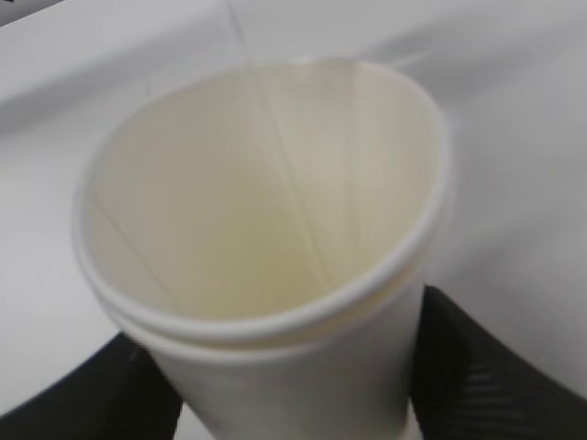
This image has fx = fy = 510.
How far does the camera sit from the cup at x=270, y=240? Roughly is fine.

15 cm or so.

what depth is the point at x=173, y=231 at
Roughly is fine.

About 12 cm.

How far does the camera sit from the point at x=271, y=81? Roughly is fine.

Approximately 12 cm.

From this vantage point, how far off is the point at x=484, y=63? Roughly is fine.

Maybe 28 cm.

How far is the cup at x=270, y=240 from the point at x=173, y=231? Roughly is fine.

I get 3 cm.

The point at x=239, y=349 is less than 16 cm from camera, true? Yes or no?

yes

